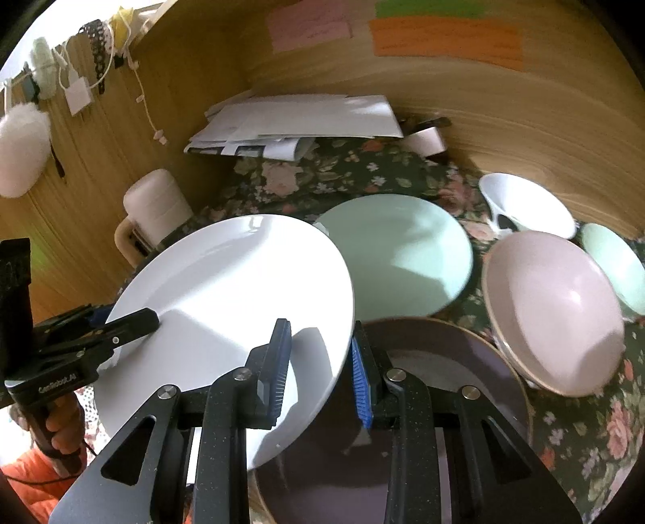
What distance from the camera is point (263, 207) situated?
1.175 ft

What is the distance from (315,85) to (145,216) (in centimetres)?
32.1

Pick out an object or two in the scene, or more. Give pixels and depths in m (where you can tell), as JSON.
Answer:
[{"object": "tape roll", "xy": [427, 141], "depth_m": 0.248}, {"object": "pink bowl", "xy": [556, 310]}, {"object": "dark purple plate", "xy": [336, 463], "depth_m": 0.137}, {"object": "mint plate", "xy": [403, 262], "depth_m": 0.246}, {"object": "white patterned bowl", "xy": [528, 206]}, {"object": "mint bowl", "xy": [617, 266]}]

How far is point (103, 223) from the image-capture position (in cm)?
25.7

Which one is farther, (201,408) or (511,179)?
(511,179)

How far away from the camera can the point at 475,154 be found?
275mm

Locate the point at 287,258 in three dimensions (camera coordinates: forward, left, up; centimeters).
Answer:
(14.6, 1.7, 0.5)

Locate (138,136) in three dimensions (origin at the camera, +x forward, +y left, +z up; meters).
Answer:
(0.253, 0.252, 0.187)

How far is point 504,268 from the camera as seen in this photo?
0.17 m

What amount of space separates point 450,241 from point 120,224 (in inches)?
15.59

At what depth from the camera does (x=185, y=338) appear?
141mm

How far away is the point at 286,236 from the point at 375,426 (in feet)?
0.39

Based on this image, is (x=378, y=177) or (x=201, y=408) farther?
(x=378, y=177)

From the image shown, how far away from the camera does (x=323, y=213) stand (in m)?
0.30

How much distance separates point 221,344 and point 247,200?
0.908 ft

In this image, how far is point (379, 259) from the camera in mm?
257

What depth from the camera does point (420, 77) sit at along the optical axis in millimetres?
237

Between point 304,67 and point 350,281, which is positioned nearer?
point 350,281
